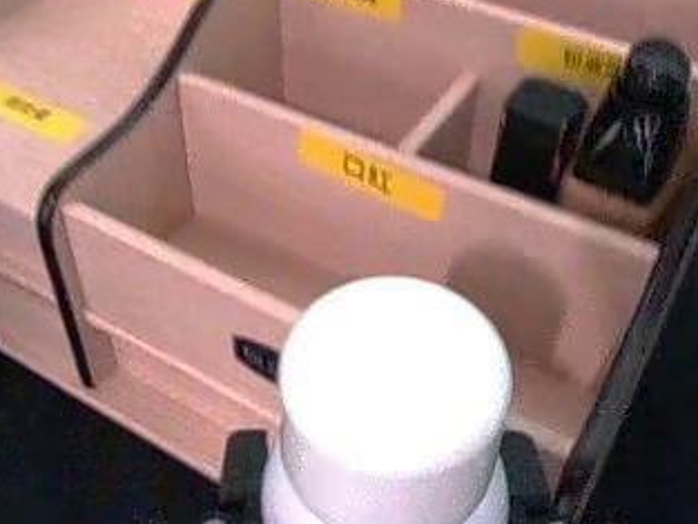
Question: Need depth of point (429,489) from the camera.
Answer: Somewhere near 122 millimetres.

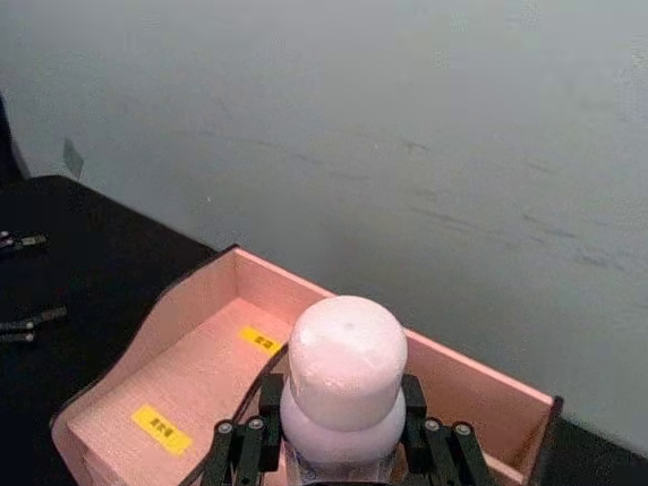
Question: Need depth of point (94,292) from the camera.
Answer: Somewhere near 544 millimetres.

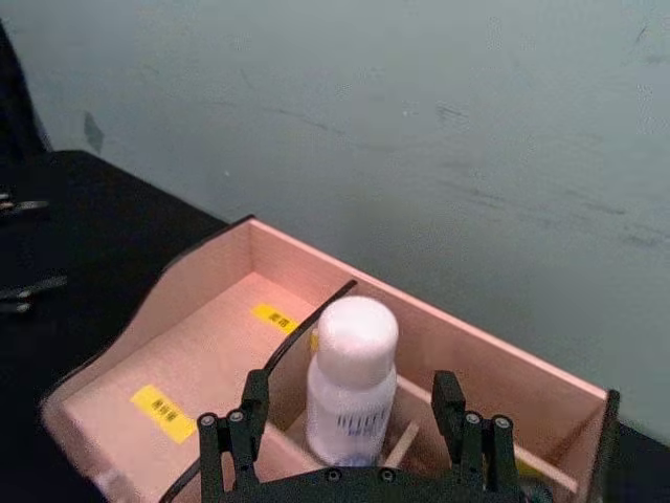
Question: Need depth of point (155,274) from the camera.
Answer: Somewhere near 489 millimetres.

